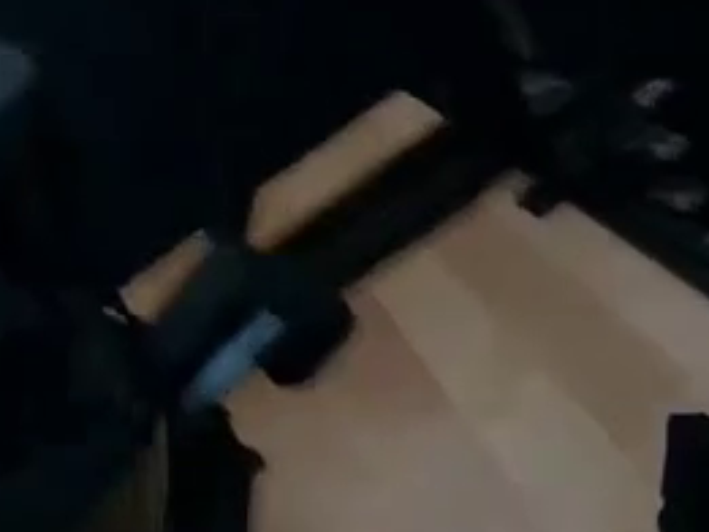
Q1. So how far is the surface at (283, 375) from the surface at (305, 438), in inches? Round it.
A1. 7 in.

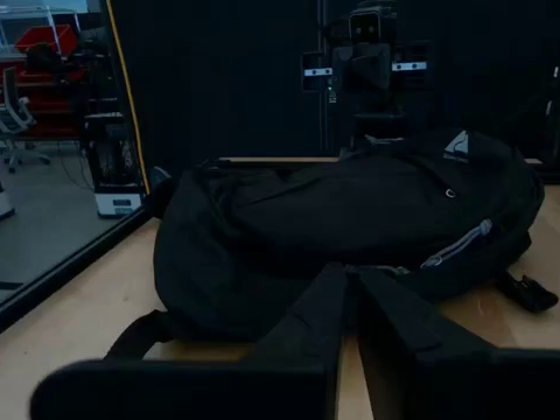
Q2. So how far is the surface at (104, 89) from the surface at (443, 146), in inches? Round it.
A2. 106 in.

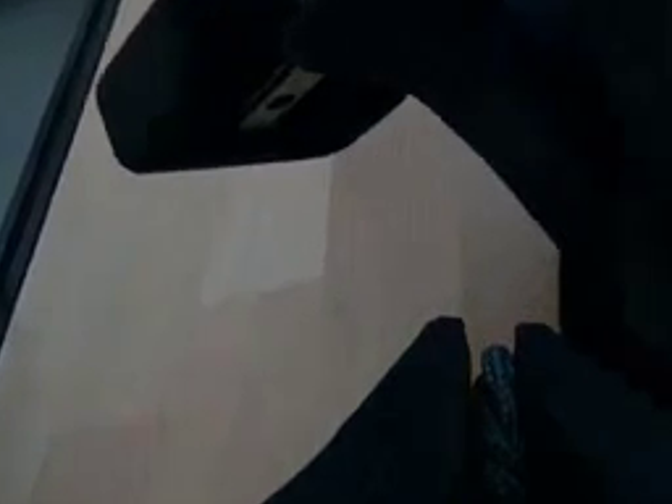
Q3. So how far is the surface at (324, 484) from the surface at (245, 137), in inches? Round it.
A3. 5 in.

